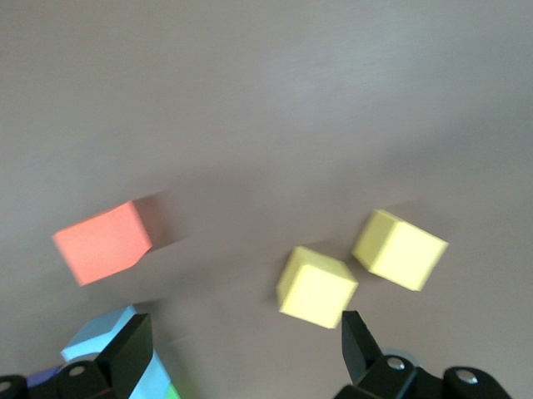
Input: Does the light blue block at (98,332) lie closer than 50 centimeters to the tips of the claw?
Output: yes
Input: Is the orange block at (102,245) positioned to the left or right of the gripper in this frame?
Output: left
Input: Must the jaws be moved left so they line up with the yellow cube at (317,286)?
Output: no
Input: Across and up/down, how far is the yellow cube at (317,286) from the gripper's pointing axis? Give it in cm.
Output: right: 6.6 centimeters; down: 5.4 centimeters
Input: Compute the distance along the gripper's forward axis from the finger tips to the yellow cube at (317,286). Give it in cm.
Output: about 17.9 centimeters
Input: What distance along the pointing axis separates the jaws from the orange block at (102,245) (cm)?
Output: about 16.9 centimeters
